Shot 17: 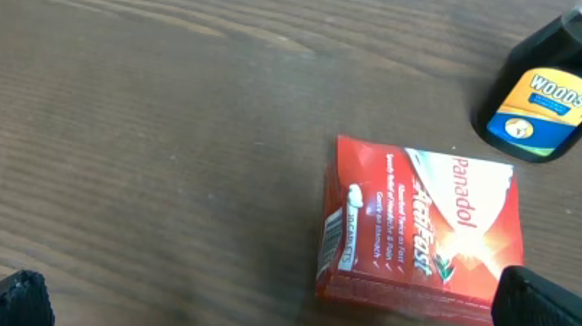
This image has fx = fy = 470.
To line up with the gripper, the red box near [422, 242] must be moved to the left in this image.
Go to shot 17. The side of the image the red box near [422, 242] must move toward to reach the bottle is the right.
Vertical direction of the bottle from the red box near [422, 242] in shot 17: up
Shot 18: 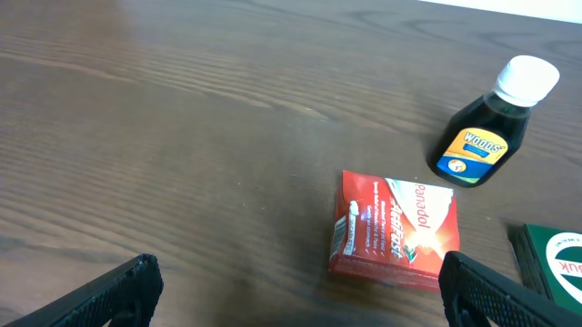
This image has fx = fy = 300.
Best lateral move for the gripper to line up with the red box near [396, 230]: right.
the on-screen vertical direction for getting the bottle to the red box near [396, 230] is down
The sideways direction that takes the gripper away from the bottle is left.
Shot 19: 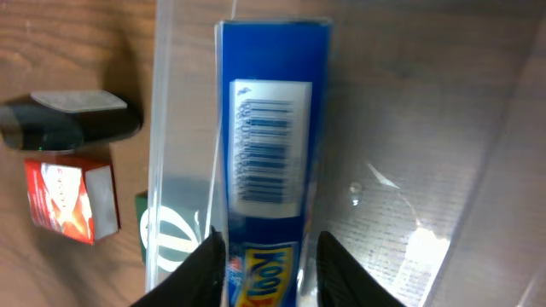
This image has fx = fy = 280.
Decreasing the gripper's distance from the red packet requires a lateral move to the left.
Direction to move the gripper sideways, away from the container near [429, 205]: left.
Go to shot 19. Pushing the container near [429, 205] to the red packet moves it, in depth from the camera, farther
